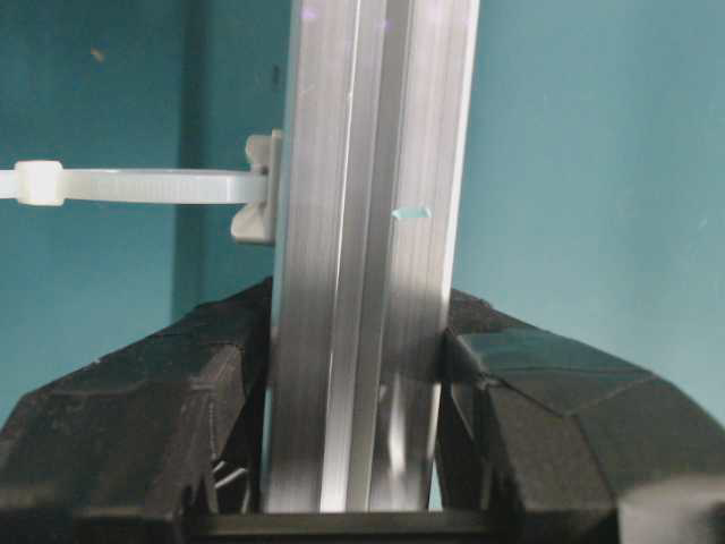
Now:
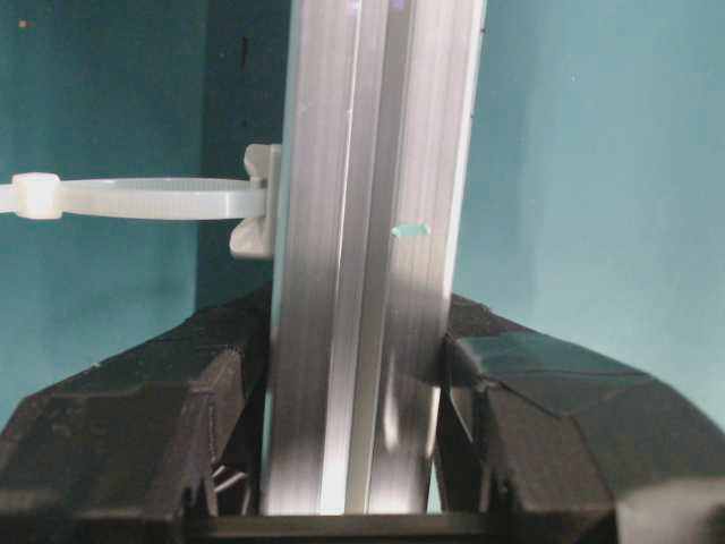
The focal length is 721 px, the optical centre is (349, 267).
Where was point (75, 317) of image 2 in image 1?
[129, 243]
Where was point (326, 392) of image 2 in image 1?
moved
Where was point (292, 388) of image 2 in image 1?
moved
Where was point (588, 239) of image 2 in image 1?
[571, 178]
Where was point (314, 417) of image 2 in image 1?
moved
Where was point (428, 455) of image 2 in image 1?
moved
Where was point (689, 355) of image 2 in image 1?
[658, 280]
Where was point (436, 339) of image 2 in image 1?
moved
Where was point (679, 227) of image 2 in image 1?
[649, 168]
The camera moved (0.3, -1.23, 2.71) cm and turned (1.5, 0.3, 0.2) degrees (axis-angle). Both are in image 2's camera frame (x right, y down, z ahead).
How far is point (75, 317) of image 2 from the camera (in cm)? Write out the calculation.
Match in image 1: (129, 243)
Lens distortion: small
With the camera's turn undone = (129, 243) rotated by (-1.5, -0.3, -0.2) degrees = (125, 263)
Parallax in y = 263 - 317 = -54 px
Pixels from centre = 263 - 267 = -4 px
Depth = (focal length · move down - pixels from centre · move ahead) / parallax = (721 · (-1.23) - (-4) · 2.71) / (-54) = (-886.83 - (-10.84)) / (-54) = -875.99 / (-54) = 16.2 cm
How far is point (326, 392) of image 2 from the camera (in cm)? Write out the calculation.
Match in image 1: it moved, so can't triangulate
Depth ≈ 11.4 cm
